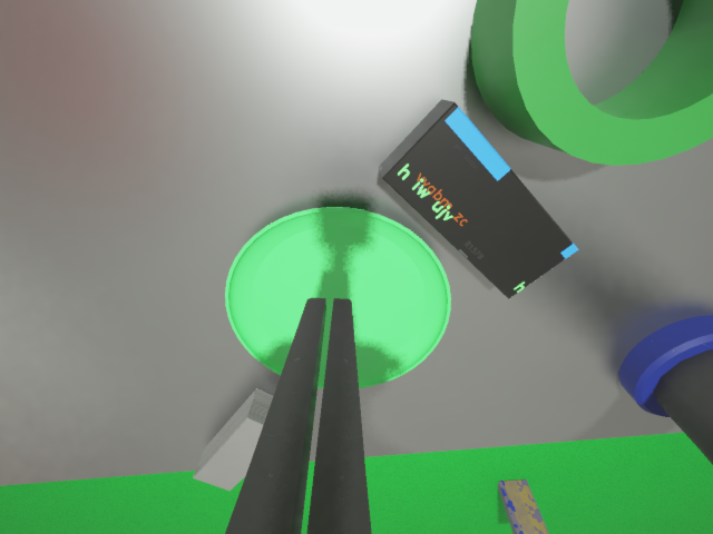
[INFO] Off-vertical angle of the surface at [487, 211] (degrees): 90 degrees
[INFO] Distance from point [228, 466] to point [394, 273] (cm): 22.5 cm
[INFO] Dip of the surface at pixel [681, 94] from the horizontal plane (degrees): 90 degrees
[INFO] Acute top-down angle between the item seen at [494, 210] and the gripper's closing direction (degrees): 41 degrees
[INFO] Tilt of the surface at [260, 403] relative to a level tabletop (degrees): 90 degrees
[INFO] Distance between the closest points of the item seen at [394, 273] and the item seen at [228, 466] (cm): 3.7 cm
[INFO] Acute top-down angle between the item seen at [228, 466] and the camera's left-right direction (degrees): 53 degrees
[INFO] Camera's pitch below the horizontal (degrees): 60 degrees
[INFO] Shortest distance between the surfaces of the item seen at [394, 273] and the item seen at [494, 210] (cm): 1.2 cm
